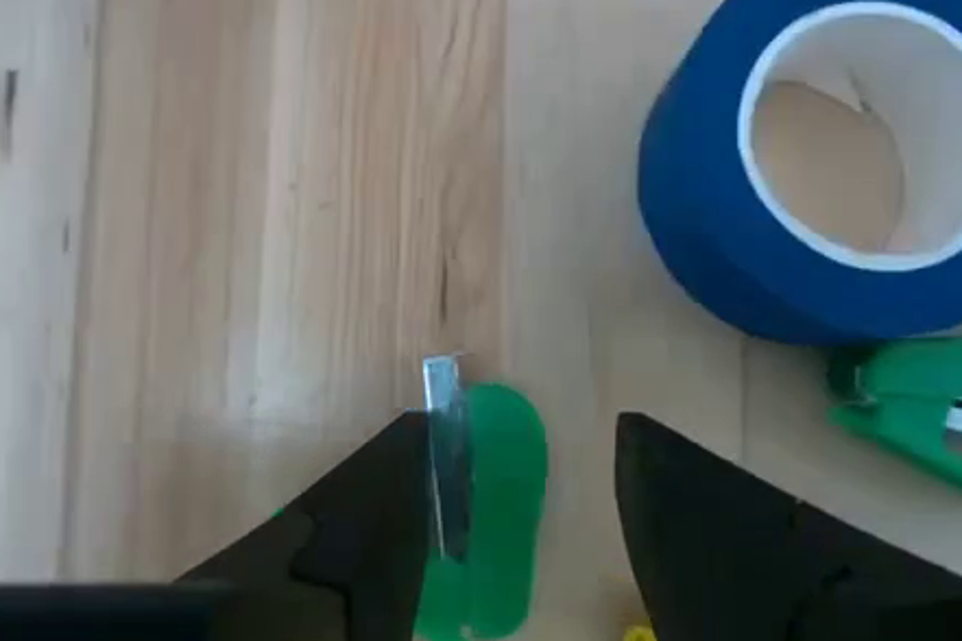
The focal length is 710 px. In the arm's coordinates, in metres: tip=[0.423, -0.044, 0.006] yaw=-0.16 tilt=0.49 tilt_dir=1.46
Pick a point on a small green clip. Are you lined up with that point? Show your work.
Small green clip: at (481, 509)
Where the gripper would land: (528, 442)
Gap right in the image ≈ -0.008 m
Gap up in the image ≈ -0.009 m
Image right, in the arm's axes = (cos(yaw), sin(yaw)) = (cos(-0.16), sin(-0.16)) = (0.987, -0.159)
Image up, in the arm's axes = (-sin(yaw), cos(yaw)) = (0.159, 0.987)
Move = gap right × image right + gap up × image up = -0.008 × (0.987, -0.159) + (-0.009) × (0.159, 0.987) = (-0.009, -0.008) m
Goal = tip + move = (0.423, -0.044) + (-0.009, -0.008) = (0.414, -0.052) m
Distance to move = √((-0.009)² + (-0.008)²) = 0.012 m
Lined up (within 0.02 m)? 0.012 < 0.02, so yes
